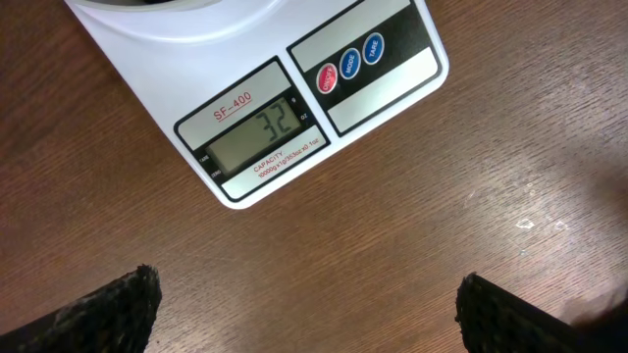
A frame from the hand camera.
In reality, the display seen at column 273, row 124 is 18mm wide.
